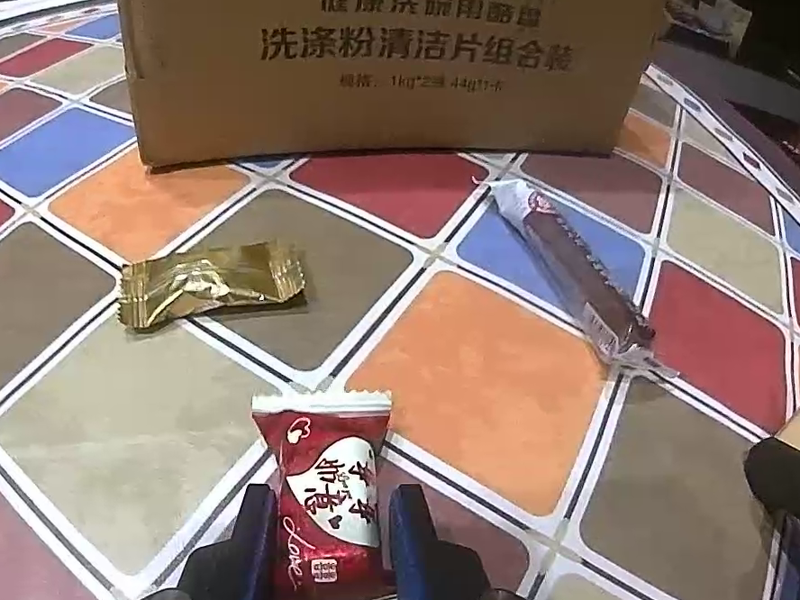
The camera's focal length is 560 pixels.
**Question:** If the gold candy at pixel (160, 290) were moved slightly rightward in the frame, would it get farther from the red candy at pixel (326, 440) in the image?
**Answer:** no

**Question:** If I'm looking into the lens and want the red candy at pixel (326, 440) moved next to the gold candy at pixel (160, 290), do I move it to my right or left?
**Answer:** right

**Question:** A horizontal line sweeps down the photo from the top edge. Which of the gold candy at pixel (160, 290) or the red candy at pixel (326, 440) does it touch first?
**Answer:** the gold candy

